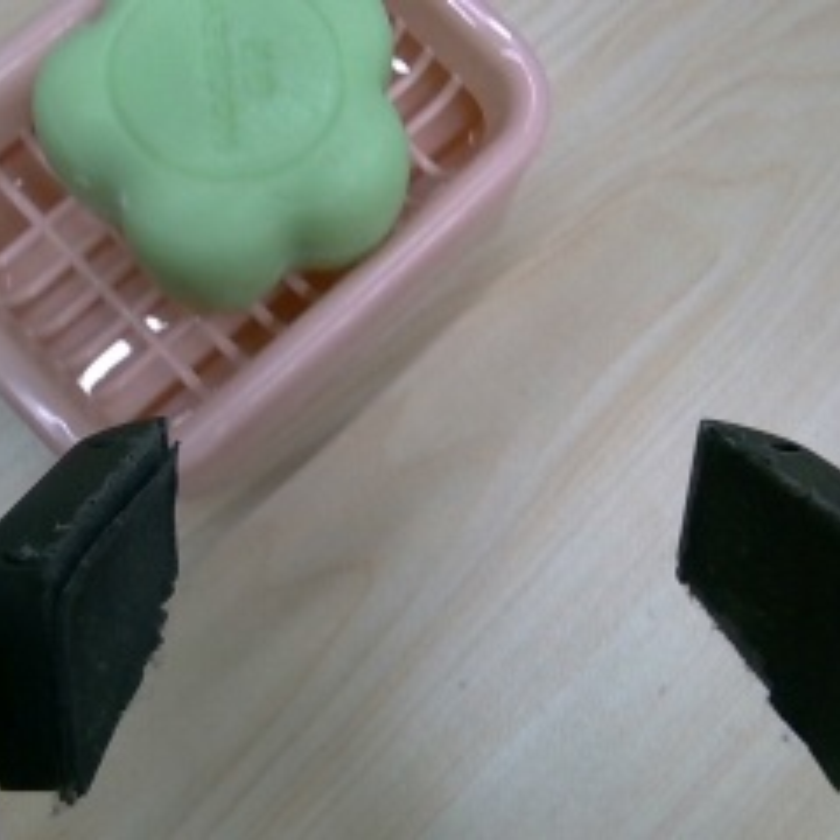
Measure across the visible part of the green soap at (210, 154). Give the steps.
Actual size ≈ 6.1 cm
Edge pixels: (47, 154), (407, 154)
Size in the image = 407 - 47 = 360 px
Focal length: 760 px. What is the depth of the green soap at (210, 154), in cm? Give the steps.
Distance = focal length · actual size / size in the image = 760 · 6.1 / 360 = 12.9 cm
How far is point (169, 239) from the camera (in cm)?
12.4
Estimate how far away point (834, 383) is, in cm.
18.4
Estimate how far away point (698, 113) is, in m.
0.192
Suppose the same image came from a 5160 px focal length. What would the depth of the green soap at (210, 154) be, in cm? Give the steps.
Distance = focal length · actual size / size in the image = 5160 · 6.1 / 360 = 87.4 cm
